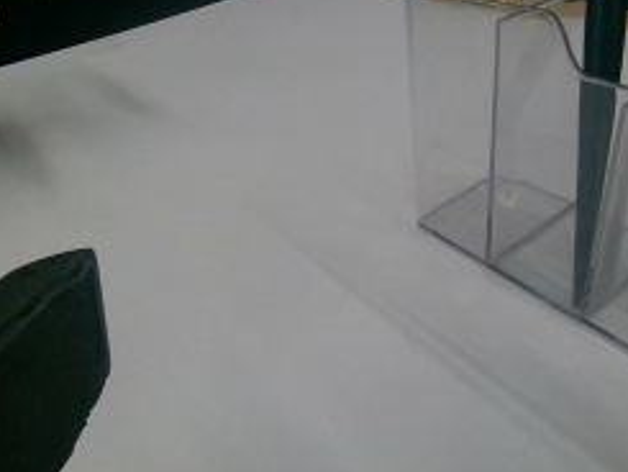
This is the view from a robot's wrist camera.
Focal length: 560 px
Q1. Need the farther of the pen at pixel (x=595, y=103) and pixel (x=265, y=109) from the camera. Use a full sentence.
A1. Ranking the pen at pixel (x=595, y=103) and pixel (x=265, y=109) by depth, the farther comes out as pixel (x=265, y=109).

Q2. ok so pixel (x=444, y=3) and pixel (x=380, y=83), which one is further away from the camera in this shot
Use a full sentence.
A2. Of pixel (x=444, y=3) and pixel (x=380, y=83), the one with the larger depth is pixel (x=380, y=83).

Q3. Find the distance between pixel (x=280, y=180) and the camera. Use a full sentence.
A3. Seen from the camera, pixel (x=280, y=180) lies at a depth of 0.295 meters.

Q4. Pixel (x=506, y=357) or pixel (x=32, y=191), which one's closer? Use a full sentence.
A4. When pixel (x=32, y=191) and pixel (x=506, y=357) are compared by distance to the camera, the closer is pixel (x=506, y=357).

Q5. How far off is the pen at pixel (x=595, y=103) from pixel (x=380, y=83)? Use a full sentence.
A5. The pen at pixel (x=595, y=103) lies at a distance from pixel (x=380, y=83) of about 0.246 meters.

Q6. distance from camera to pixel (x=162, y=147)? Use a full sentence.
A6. From the lens, pixel (x=162, y=147) is about 0.344 meters away.

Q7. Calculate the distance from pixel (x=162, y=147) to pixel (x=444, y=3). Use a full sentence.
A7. Taking depth into account, pixel (x=162, y=147) and pixel (x=444, y=3) are 0.218 meters apart.

